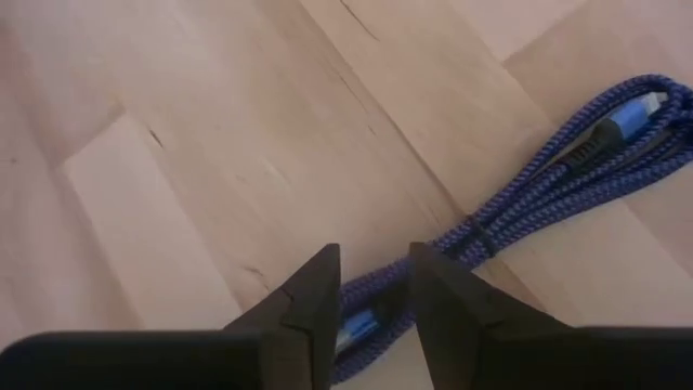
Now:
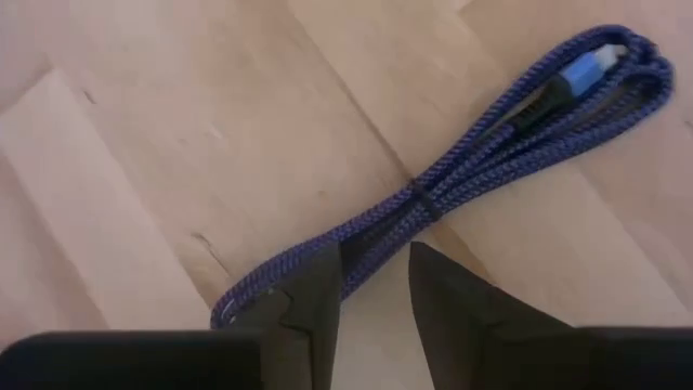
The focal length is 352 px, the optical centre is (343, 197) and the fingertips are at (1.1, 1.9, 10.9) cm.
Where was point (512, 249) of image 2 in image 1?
[569, 286]
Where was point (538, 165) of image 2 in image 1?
[591, 203]
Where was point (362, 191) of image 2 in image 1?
[416, 227]
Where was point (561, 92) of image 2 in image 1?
[611, 134]
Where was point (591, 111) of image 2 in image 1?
[640, 152]
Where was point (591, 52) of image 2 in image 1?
[637, 98]
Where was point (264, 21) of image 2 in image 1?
[320, 68]
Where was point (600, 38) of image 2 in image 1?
[642, 86]
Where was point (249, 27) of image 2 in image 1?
[305, 74]
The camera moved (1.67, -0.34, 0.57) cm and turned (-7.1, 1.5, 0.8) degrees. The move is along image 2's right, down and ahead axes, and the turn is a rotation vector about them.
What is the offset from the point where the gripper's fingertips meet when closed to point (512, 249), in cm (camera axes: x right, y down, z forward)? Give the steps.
Match in image 1: (569, 286)
Lens distortion: small
Without the rotation = (569, 286) rotated by (7.1, -1.5, -0.8) degrees = (552, 237)
Disparity in x = 552 − 512 = 40 px
Pixels from centre = 552 − 343 = 209 px
Depth = (focal length × move right − pixels from centre × move ahead) ÷ disparity = (352 × 1.67 − 209 × 0.57) ÷ 40 = (587.84 − 119.13) ÷ 40 = 468.71 ÷ 40 = 11.7 cm
Right of the camera = (x − centre x) × depth ÷ focal length = (512 − 343) × 11.7 ÷ 352 = 5.6 cm
Down from the camera = (y − centre y) × depth ÷ focal length = (249 − 197) × 11.7 ÷ 352 = 1.7 cm
Offset = (right, down, depth) − fingertips = (5.6, 1.7, 11.7) − (1.1, 1.9, 10.9) = (4.5, -0.2, 0.8) cm
Between the fingers? maybe
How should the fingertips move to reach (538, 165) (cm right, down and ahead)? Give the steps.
Match in image 1: (591, 203)
Lens distortion: small
Without the rotation = (591, 203) rotated by (7.1, -1.5, -0.8) degrees = (579, 156)
Disparity in x = 579 − 538 = 41 px
Pixels from centre = 579 − 343 = 236 px
Depth = (focal length × move right − pixels from centre × move ahead) ÷ disparity = (352 × 1.67 − 236 × 0.57) ÷ 41 = (587.84 − 134.52) ÷ 41 = 453.32 ÷ 41 = 11.1 cm
Right of the camera = (x − centre x) × depth ÷ focal length = (538 − 343) × 11.1 ÷ 352 = 6.1 cm
Down from the camera = (y − centre y) × depth ÷ focal length = (165 − 197) × 11.1 ÷ 352 = -1.0 cm
Offset = (right, down, depth) − fingertips = (6.1, -1.0, 11.1) − (1.1, 1.9, 10.9) = (5.0, -2.9, 0.2) cm
Between the fingers? no
